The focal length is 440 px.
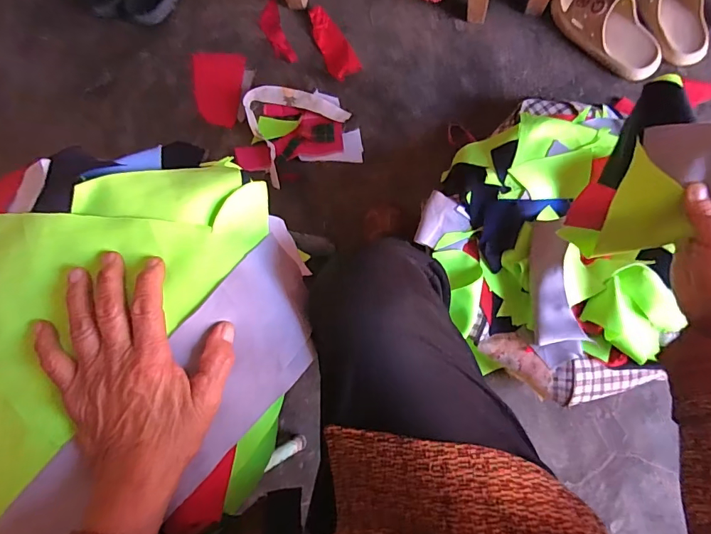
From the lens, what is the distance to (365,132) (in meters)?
0.805

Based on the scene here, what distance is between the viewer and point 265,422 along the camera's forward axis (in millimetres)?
366

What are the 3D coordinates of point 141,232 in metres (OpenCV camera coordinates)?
(-0.163, -0.027, 0.344)

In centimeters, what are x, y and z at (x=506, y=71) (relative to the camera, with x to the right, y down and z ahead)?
(27.8, -36.0, 77.6)

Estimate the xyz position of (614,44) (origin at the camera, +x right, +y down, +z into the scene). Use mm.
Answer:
(443, -381, 712)

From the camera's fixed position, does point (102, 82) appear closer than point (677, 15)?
No

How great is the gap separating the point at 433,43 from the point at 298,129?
298 millimetres

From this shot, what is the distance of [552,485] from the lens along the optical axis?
1.078 feet

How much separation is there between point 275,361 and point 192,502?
11.5 cm

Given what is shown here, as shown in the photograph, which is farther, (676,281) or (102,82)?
(102,82)

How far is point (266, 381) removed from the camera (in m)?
0.340

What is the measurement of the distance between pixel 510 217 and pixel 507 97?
0.898 feet

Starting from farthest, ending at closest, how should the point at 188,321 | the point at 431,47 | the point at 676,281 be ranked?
the point at 431,47 → the point at 676,281 → the point at 188,321

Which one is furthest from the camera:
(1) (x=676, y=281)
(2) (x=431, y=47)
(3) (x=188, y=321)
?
(2) (x=431, y=47)

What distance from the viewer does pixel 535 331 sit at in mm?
655

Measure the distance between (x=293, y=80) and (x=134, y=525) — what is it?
74.5cm

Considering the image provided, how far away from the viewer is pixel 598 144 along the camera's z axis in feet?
2.166

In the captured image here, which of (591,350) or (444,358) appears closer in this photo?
(444,358)

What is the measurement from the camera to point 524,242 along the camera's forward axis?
0.648 meters

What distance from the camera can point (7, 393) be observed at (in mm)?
334

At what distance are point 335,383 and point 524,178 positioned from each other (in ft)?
1.556

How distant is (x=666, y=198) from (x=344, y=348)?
323mm

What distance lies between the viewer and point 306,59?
0.825 meters
